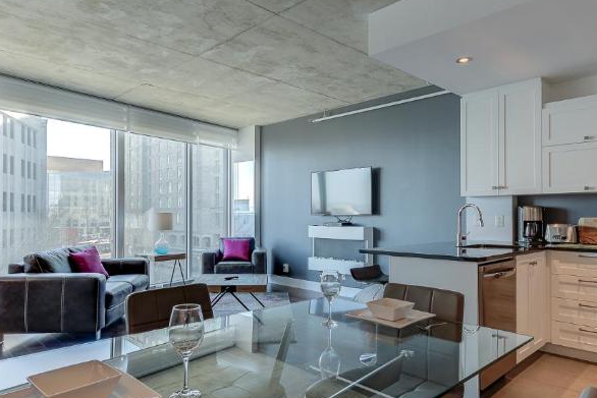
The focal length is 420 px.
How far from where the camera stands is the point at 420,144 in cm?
520

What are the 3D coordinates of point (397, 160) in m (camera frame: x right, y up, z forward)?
(1.29, 0.50, 5.43)

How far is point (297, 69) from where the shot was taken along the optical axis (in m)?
4.56

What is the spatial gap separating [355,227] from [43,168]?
3982 millimetres

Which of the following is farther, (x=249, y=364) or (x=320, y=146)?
(x=320, y=146)

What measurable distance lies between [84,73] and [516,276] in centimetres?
475

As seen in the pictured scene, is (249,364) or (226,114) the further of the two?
(226,114)

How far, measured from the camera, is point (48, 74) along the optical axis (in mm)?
4843

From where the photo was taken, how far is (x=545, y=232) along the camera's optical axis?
3996mm

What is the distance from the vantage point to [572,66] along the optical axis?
3.38m

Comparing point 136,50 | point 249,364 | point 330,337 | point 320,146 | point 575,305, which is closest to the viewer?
point 249,364

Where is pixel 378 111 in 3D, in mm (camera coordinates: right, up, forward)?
(1084, 1170, 5669)

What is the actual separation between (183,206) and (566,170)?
17.1 ft

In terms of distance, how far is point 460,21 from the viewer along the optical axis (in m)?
2.67

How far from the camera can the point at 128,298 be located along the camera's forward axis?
205 centimetres

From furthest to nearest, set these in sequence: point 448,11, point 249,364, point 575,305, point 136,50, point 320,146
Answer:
point 320,146, point 136,50, point 575,305, point 448,11, point 249,364

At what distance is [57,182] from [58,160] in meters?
0.28

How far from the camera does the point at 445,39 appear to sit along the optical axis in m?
2.86

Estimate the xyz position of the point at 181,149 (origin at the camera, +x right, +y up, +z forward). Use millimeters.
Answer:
(-1817, 782, 6776)

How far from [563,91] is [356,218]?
115 inches

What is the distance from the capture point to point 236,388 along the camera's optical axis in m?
1.32

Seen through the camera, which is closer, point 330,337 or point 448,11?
point 330,337

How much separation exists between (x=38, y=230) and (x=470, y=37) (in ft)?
16.7
